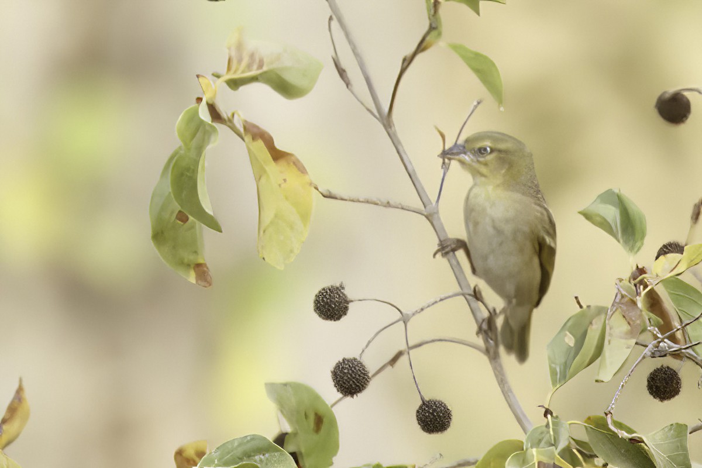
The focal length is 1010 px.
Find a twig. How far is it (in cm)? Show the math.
Position in the image: (415, 347)
Edges: (329, 405), (479, 345)
Size in pixels = √((479 - 329)² + (405 - 345)²) = 162 px
Physical size ≈ 7.5 cm
Distance = focal length × physical size / size in pixels = 1010 × 7.5 / 162 = 46.8 cm
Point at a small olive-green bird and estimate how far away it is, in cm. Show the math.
Position in the image: (506, 229)
Edges: (489, 132), (525, 359)
Size in pixels = √((525 - 489)² + (359 - 132)²) = 230 px
Physical size ≈ 12.2 cm
Distance = focal length × physical size / size in pixels = 1010 × 12.2 / 230 = 53.6 cm
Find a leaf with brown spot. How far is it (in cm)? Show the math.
Position in the image: (278, 197)
Edges: (262, 128), (289, 261)
Size in pixels = √((289 - 262)² + (261 - 128)²) = 136 px
Physical size ≈ 5.5 cm
Distance = focal length × physical size / size in pixels = 1010 × 5.5 / 136 = 40.8 cm
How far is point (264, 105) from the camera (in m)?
0.657
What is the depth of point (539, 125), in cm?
63.1
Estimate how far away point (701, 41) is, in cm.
63.2
